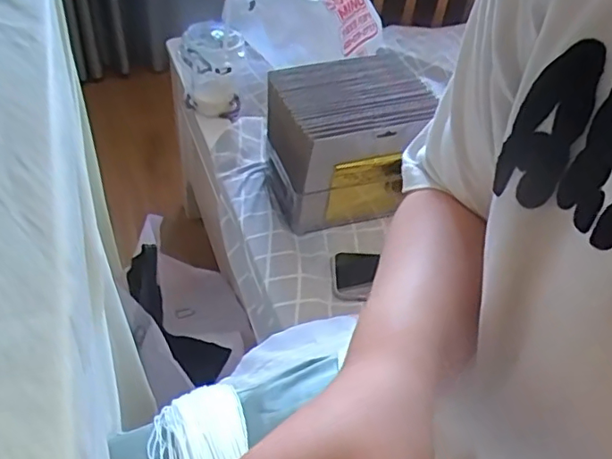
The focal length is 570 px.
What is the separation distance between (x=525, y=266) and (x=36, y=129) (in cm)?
24.5

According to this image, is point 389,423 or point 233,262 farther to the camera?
point 233,262

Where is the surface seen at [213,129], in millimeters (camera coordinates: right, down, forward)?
(-153, -166, 934)

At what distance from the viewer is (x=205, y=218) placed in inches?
53.50

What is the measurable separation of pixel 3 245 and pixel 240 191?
1.885 feet

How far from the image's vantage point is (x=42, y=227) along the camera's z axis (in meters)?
0.233

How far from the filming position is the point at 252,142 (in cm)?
86.5

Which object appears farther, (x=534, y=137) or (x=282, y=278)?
(x=282, y=278)

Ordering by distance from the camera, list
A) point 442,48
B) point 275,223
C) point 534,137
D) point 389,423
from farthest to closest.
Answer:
point 442,48 → point 275,223 → point 534,137 → point 389,423

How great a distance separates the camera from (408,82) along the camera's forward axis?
75.2 centimetres

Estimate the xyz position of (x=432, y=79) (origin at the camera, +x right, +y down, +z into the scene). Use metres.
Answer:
(0.250, -0.296, 1.120)

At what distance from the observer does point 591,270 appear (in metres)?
0.220

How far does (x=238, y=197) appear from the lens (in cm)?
78.5

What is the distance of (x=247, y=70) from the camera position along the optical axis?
105.3 cm

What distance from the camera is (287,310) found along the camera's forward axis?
2.152ft

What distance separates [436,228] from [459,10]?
4.701ft

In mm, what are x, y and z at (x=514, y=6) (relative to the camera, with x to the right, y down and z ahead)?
(94, -101, 256)

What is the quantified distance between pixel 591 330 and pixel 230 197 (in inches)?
24.14

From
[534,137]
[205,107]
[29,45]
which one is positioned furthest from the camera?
[205,107]

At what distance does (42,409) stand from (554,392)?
8.02 inches

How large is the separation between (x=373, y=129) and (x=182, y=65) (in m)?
0.379

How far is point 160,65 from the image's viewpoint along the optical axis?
1.976 metres

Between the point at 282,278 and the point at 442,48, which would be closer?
the point at 282,278
